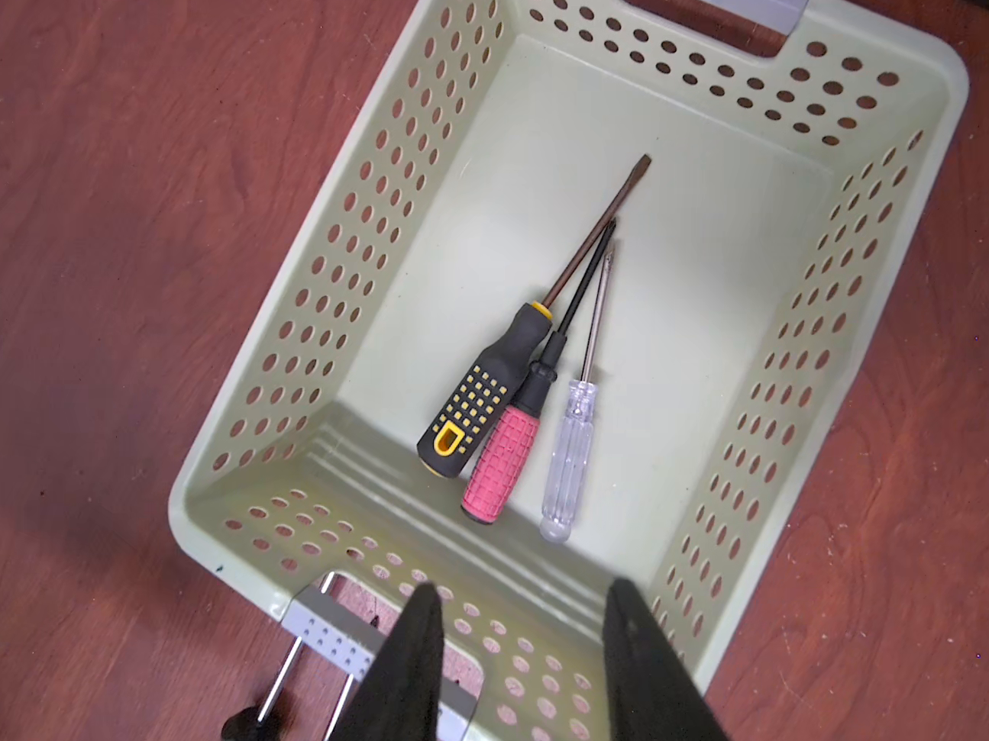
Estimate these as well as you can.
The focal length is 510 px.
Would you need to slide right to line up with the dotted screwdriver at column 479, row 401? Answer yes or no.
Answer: No.
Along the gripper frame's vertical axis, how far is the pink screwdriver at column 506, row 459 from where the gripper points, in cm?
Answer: The up/down offset of the pink screwdriver at column 506, row 459 from the tool axis, in the end effector's frame, is 8.2 cm down.
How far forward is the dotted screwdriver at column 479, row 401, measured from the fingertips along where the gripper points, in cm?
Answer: 14.8 cm more.
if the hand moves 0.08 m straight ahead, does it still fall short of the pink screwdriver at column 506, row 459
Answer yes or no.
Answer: Yes.
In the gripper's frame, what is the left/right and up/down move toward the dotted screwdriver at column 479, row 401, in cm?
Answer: Move 2.8 cm to the left and 5.8 cm down.
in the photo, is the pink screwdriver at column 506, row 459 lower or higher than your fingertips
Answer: The pink screwdriver at column 506, row 459 is higher in the photo.
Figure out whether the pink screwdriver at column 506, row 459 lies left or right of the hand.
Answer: Left, judging by the image.
